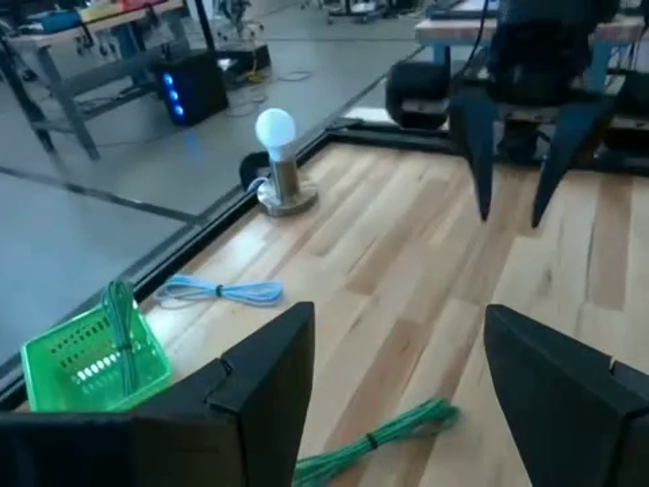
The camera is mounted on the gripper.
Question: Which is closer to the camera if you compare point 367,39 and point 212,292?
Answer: Point 212,292.

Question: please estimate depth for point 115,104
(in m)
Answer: Roughly 3.84 m.

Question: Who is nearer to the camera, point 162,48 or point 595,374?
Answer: Point 595,374.

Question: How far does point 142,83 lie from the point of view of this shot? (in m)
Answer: Roughly 4.10 m.

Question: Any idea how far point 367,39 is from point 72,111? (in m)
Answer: Roughly 3.36 m.

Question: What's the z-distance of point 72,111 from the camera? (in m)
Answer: Roughly 3.46 m.

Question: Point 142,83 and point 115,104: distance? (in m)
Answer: Roughly 0.40 m.

